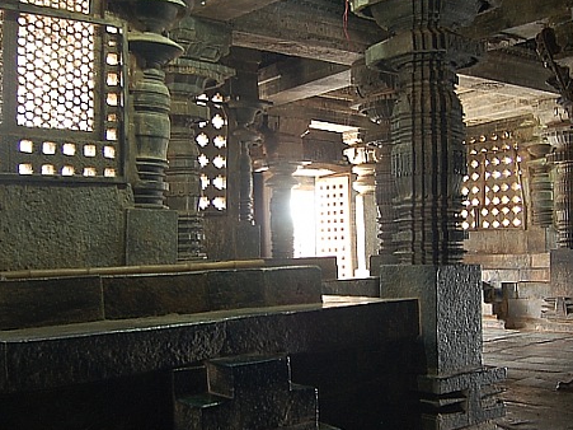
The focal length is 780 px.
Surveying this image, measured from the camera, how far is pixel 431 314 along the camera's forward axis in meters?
5.71

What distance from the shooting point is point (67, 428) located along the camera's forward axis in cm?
414

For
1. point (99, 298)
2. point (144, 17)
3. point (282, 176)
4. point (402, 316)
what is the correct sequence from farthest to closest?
point (282, 176) → point (144, 17) → point (402, 316) → point (99, 298)

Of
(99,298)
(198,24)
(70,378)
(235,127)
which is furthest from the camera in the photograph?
(235,127)

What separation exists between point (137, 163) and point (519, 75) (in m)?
7.28

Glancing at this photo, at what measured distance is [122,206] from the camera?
6.57 meters

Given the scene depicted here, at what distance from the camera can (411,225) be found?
5894 mm

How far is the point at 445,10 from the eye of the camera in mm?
5779

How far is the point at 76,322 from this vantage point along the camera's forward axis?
183 inches

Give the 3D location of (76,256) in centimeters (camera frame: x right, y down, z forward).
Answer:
(-166, 32, 627)

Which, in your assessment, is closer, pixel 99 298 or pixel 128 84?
pixel 99 298

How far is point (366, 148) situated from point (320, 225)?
6.51 meters

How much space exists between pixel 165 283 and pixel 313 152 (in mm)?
12359

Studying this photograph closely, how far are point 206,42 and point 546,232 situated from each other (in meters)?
10.5

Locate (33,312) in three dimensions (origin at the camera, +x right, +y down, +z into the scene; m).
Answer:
(-1.44, 0.55, 4.54)

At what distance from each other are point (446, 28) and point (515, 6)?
324 cm

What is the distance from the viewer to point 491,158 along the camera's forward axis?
59.3 ft

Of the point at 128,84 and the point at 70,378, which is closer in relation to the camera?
the point at 70,378

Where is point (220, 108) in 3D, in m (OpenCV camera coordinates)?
(-1.04, -1.68, 12.29)

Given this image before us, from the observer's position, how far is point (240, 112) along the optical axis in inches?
479

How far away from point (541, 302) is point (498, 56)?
4.87m

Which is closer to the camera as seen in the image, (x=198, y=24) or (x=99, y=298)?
(x=99, y=298)

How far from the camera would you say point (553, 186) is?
16460 mm
